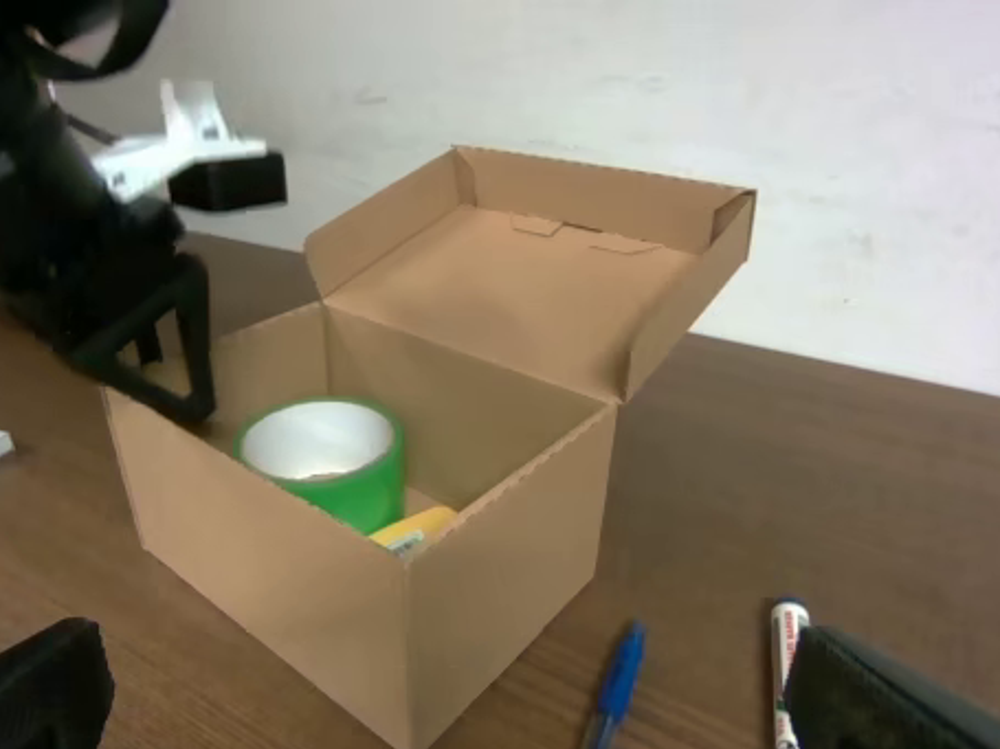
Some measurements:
If this photo were flipped top-to-bottom, on which side of centre would the green tape roll be: right or left? left
Suppose the image were accidentally flipped top-to-bottom. On which side of centre would the green tape roll then be, left or right? left
